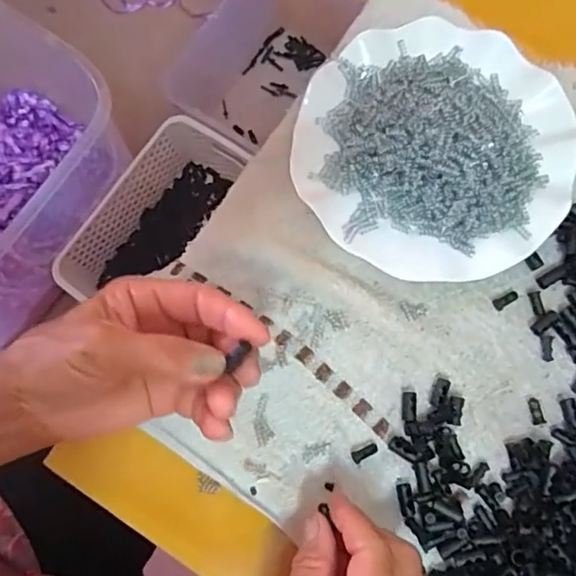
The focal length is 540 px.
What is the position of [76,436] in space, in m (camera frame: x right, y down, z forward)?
(-0.114, 0.080, 0.298)

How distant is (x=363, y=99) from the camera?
37.4cm

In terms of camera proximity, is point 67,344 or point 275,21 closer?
point 67,344

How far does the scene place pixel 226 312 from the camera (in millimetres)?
287

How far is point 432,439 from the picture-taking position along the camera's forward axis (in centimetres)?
33.5

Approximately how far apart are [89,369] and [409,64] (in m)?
0.29

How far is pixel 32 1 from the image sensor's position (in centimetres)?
96.9

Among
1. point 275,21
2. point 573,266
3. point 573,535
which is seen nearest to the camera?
point 573,535

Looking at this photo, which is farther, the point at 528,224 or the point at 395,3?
the point at 395,3

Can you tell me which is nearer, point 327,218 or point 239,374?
point 239,374

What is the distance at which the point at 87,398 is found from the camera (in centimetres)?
28.3

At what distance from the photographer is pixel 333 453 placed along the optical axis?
0.34 meters

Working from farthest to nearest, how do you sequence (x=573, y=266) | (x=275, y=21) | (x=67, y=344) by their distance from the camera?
(x=275, y=21) → (x=573, y=266) → (x=67, y=344)

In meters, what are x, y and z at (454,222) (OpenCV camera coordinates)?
(0.109, -0.043, 0.353)

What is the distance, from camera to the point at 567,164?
1.168 ft

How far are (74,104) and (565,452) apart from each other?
0.89 metres

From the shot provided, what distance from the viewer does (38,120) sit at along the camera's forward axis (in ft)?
2.94

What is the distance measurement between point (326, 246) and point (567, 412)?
0.19 meters

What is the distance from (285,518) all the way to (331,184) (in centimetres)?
21.4

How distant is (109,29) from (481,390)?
92.0cm

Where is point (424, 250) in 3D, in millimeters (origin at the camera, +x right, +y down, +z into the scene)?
(90, -24, 357)

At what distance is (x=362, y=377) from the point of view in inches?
13.86

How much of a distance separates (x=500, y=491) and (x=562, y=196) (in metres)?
0.20
